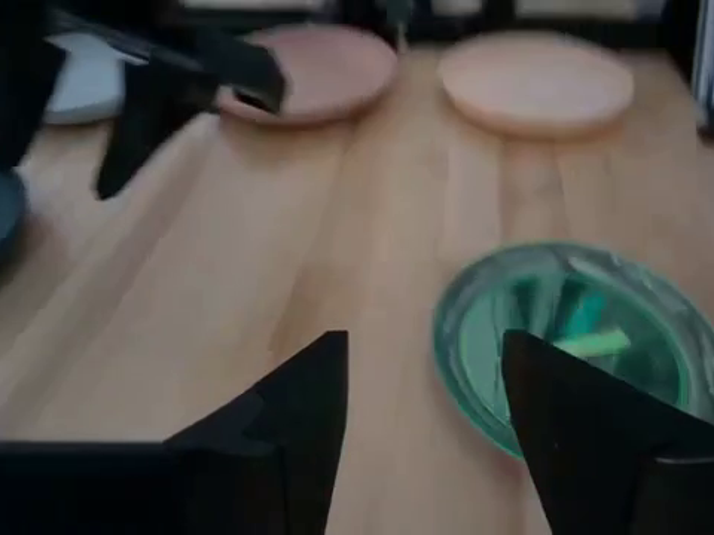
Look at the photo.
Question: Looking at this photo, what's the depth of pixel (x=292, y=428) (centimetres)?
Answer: That's 6.3 centimetres.

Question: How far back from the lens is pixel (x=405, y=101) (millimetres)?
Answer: Maybe 505 millimetres.

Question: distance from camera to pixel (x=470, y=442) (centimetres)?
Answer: 24.9 centimetres.

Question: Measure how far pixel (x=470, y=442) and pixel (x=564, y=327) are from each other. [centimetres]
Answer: Roughly 9.7 centimetres in a straight line.

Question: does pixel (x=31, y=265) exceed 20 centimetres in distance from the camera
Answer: Yes.

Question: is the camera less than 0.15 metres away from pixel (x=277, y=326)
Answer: No.

